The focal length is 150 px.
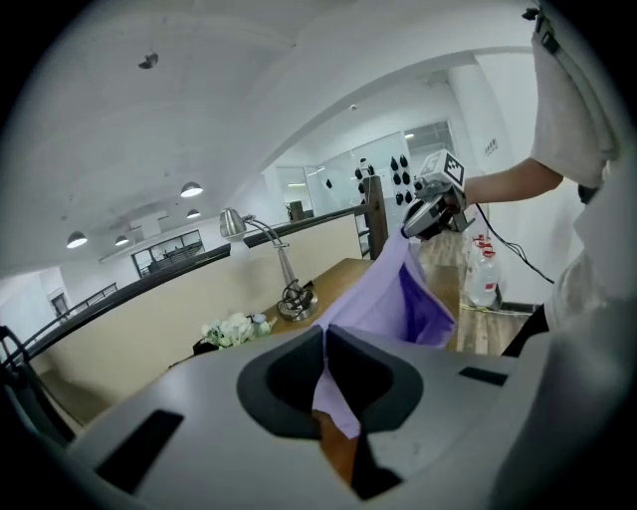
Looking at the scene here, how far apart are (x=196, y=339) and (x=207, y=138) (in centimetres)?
389.8

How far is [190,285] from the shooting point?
1.237 ft

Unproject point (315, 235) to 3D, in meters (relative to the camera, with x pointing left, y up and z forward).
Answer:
(0.032, 0.088, 0.748)

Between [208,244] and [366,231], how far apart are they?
647.5 cm

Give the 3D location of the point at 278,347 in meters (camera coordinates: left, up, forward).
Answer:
(0.024, -0.052, 0.073)

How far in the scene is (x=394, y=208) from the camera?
9.952 feet

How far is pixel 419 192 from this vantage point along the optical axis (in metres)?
0.275

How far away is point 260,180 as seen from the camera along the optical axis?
3.128 meters

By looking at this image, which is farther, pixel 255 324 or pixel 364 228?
pixel 364 228

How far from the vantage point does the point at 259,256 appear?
21.56 inches

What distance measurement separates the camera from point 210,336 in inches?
13.24

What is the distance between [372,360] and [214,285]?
20.93 inches

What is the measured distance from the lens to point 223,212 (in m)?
0.284

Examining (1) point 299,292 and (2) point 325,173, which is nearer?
(1) point 299,292

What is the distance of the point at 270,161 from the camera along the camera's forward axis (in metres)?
2.499

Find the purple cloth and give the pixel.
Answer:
(394, 295)

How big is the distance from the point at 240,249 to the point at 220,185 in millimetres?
4662
